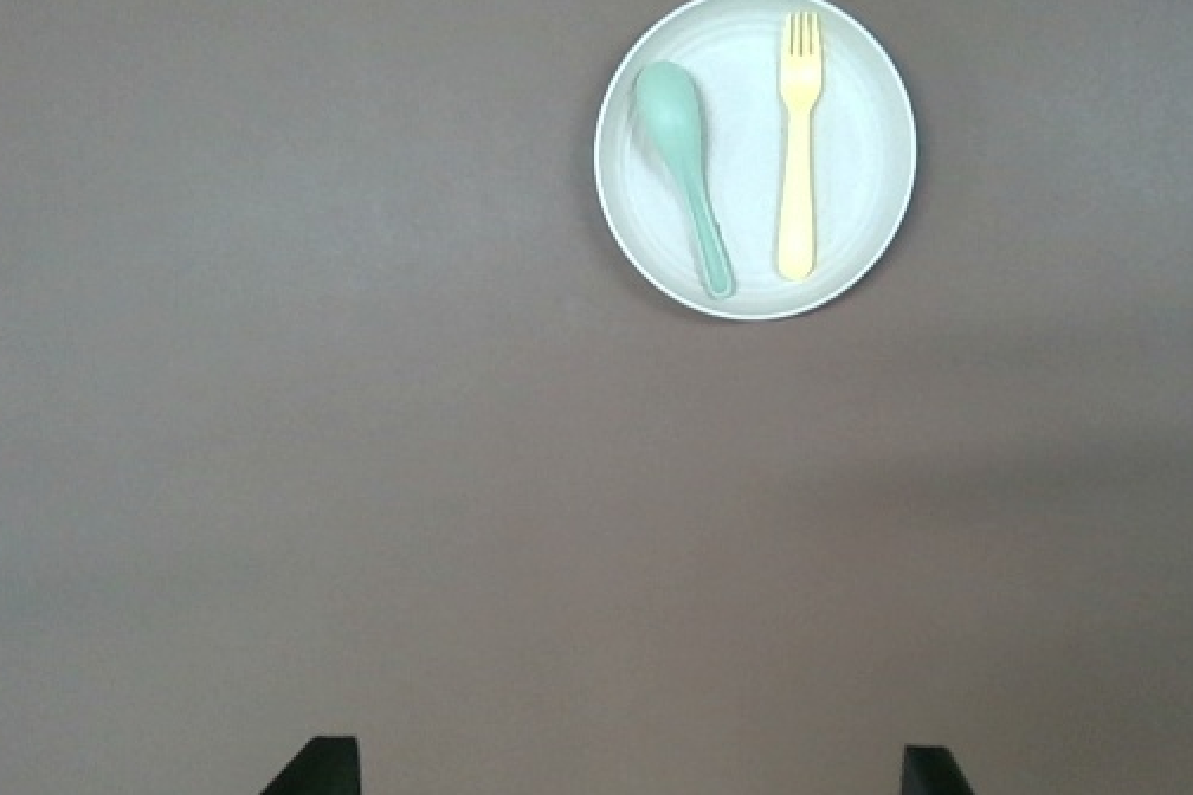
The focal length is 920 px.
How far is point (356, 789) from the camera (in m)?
0.151
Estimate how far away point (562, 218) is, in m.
0.602
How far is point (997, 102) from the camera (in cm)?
57.9
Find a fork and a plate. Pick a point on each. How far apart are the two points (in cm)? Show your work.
Fork: pixel (798, 145), depth ≈ 57.9 cm
Plate: pixel (865, 110), depth ≈ 57.8 cm
Offset in the image plane ≈ 4.8 cm
Depth offset = 57.9 - 57.8 = 0.1 cm
Straight-line distance = √(offset in the image plane² + depth offset²) = √(4.8² + 0.1²) = 4.8 cm
